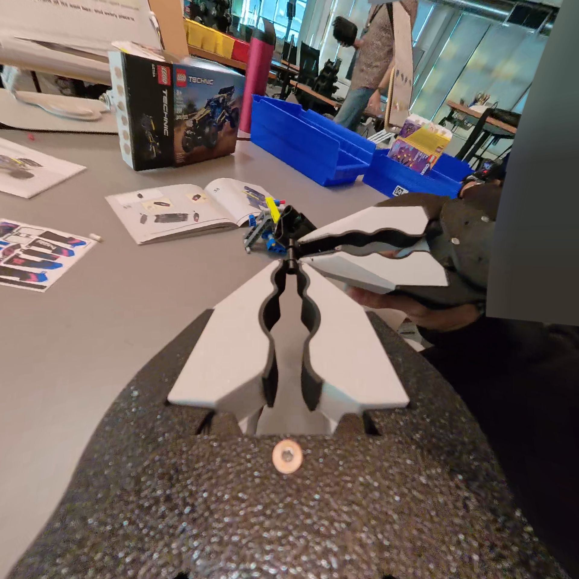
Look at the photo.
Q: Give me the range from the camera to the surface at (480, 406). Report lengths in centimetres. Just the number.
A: 20.4
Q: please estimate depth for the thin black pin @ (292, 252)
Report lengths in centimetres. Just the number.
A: 15.2
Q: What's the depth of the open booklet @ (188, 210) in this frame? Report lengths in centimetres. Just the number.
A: 32.8
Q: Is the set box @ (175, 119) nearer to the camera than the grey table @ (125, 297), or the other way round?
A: grey table
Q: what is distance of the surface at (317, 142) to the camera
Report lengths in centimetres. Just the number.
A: 55.1
